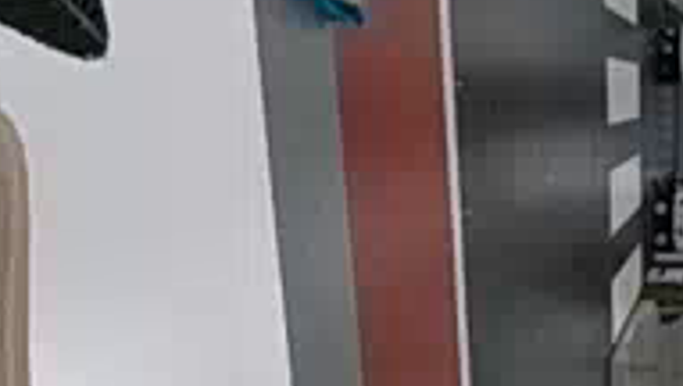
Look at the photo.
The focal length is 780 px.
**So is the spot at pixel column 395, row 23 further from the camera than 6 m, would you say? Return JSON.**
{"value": false}

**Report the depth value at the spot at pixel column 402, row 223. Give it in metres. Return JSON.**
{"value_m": 2.860}

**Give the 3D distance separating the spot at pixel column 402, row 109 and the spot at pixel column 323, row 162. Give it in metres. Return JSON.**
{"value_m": 0.614}

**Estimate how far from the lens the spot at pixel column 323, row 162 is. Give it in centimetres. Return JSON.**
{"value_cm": 233.2}

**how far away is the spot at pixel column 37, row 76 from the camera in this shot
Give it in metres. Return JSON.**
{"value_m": 0.317}

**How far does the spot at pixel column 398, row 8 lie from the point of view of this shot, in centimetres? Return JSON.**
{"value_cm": 276.6}

